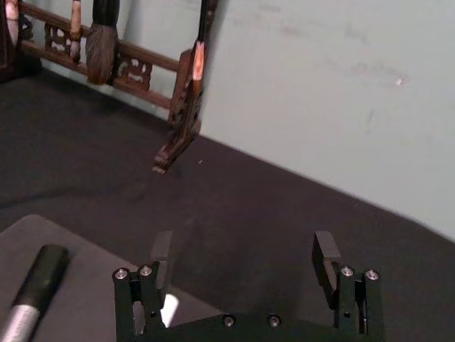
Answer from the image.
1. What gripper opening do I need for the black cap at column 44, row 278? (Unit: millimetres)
21 millimetres
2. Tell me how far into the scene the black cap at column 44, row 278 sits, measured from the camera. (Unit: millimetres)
228 millimetres
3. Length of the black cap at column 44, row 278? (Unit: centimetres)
4.2 centimetres
